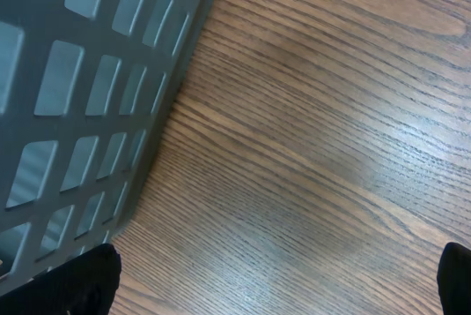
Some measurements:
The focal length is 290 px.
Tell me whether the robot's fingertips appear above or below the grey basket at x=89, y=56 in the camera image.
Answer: below
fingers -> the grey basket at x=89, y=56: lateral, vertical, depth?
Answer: left: 77 mm, up: 58 mm, forward: 57 mm
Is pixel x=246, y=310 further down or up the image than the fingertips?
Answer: down
